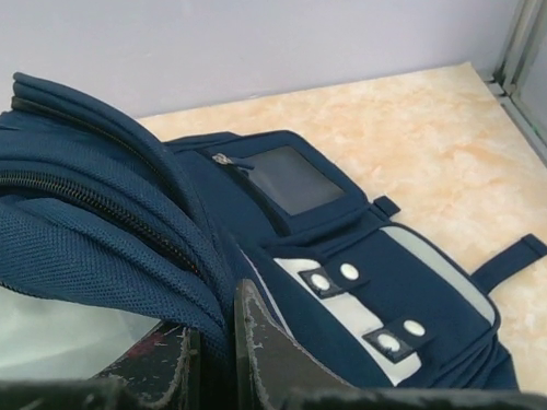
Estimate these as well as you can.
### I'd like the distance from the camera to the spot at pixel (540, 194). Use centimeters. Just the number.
51.1

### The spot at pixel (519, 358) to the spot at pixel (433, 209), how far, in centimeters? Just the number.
16.5

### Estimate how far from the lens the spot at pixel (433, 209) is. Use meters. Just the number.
0.506

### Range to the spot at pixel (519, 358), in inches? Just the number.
15.8

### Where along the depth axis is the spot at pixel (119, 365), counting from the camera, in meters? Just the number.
0.079

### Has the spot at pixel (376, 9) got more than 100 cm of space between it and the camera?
nope

